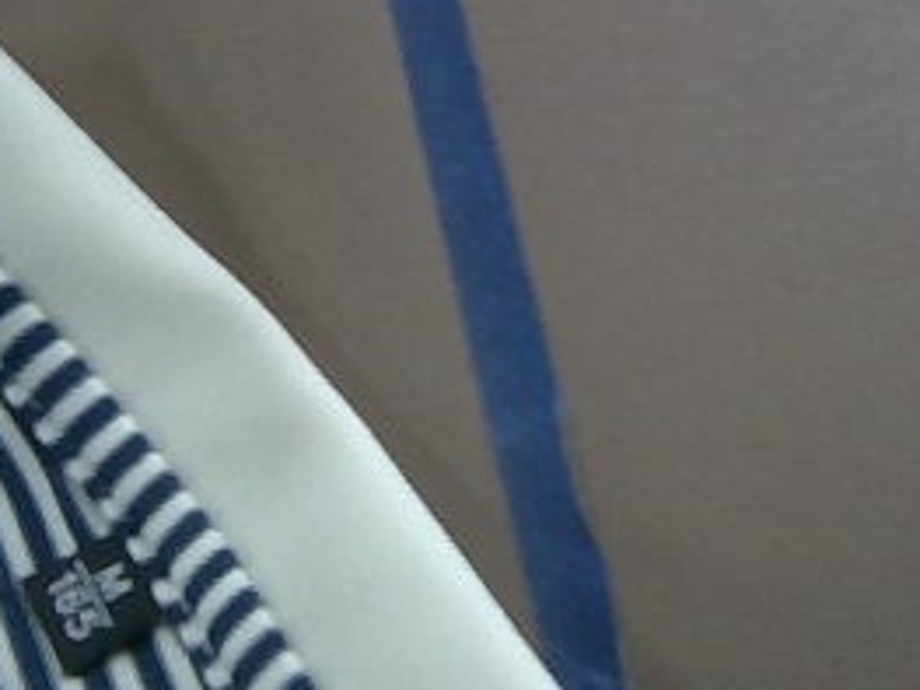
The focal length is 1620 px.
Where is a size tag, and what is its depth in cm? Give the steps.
Location: (92, 607)
Endpoints: (63, 559), (121, 651)
Size in pixels = √((121 - 63)² + (651 - 559)²) = 109 px
Physical size ≈ 1.3 cm
Distance from the camera = focal length · physical size / size in pixels = 1620 · 1.3 / 109 = 19.3 cm
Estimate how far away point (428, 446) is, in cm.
20.5
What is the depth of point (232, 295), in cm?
19.5
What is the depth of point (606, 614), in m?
0.193
